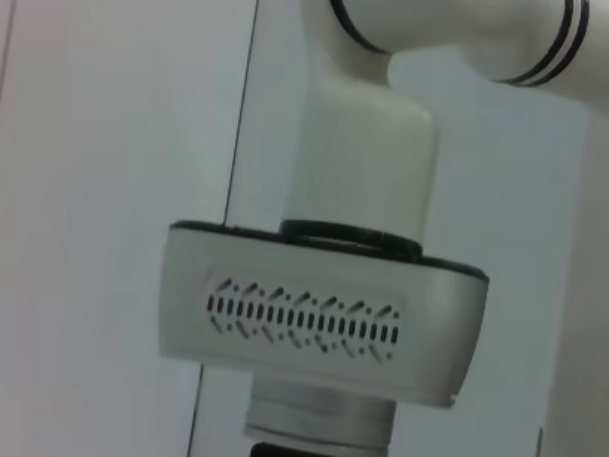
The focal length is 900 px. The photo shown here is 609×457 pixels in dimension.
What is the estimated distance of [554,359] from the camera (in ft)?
3.143

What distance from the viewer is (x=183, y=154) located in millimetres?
957

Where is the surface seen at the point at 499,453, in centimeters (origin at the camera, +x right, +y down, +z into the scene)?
(20.8, 24.0, 95.0)

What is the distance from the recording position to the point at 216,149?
40.21 inches

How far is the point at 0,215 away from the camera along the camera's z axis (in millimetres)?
709

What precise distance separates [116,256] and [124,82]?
6.34 inches

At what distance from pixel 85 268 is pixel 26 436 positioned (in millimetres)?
153

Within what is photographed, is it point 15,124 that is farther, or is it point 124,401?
point 124,401

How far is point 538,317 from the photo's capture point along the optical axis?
958 millimetres

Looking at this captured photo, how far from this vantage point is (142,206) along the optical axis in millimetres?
894

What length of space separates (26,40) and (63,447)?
356 mm

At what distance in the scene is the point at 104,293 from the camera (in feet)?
2.796

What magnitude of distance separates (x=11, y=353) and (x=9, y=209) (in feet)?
0.387

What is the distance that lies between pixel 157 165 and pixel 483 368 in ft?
1.322

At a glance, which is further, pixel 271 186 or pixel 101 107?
pixel 271 186

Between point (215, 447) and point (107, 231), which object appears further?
point (215, 447)

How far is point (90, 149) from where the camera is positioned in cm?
80.7

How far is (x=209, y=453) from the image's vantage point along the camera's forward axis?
40.74 inches

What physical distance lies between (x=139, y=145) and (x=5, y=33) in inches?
8.09

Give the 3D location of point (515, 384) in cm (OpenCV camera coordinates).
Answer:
(22.6, 16.7, 95.4)

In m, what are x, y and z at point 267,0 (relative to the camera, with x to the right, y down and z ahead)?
(-0.043, -0.266, 1.082)
